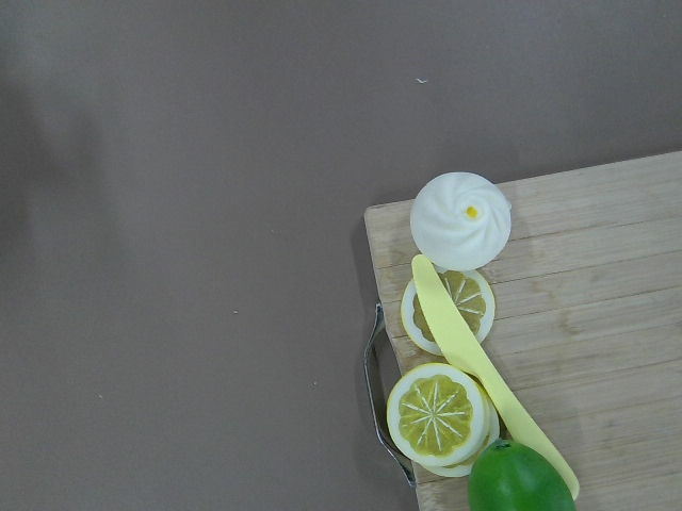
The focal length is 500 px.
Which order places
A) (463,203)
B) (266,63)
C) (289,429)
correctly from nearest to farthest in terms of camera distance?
(463,203) → (289,429) → (266,63)

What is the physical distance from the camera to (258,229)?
1.071ft

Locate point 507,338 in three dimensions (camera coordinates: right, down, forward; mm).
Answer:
(104, 50, 310)

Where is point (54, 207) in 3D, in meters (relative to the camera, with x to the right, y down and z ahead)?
(-0.189, -0.034, 0.326)

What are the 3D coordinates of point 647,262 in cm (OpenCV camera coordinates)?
(19.5, 0.3, 31.6)

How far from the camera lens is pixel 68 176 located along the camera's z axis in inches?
12.92

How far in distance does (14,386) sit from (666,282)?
0.421 meters

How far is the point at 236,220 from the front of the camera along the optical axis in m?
0.327

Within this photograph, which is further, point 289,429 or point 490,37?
point 490,37

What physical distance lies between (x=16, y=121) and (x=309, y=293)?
0.228 m

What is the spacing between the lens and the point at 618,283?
315 millimetres

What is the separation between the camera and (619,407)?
308 millimetres

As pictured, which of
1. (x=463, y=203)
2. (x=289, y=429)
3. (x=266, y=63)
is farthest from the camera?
(x=266, y=63)

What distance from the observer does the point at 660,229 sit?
318 millimetres

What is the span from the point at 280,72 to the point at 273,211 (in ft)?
0.314

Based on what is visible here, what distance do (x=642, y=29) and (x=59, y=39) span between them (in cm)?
40.3

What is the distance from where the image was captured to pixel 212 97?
33.5cm

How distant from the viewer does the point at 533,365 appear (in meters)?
0.309

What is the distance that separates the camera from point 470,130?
1.101 feet

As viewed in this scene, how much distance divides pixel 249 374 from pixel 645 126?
1.029 feet

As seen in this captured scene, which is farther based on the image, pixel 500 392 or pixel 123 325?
pixel 123 325

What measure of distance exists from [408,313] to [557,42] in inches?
8.54

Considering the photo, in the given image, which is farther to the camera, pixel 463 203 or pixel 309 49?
pixel 309 49
